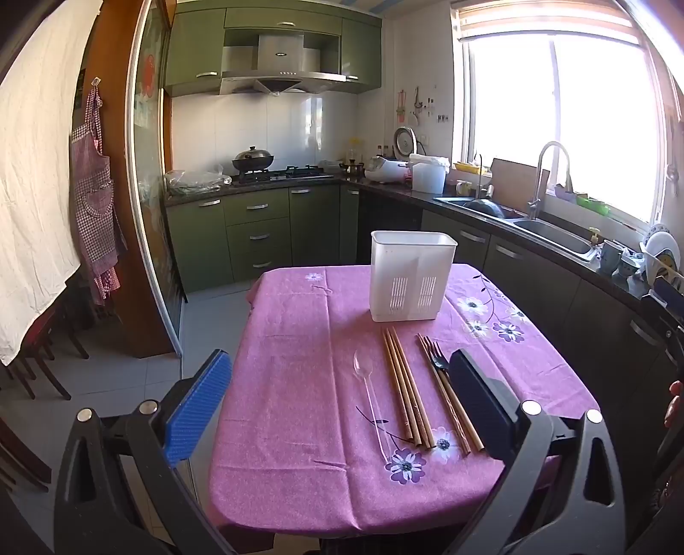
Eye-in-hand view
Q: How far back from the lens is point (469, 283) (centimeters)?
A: 61.4 cm
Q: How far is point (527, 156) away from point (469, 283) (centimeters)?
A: 121.3 cm
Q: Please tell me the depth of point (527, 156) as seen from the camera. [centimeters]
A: 114.7 cm
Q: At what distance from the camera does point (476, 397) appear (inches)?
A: 3.2 in
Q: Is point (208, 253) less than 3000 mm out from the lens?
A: yes
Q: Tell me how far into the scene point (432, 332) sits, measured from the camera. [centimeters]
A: 44.9 cm
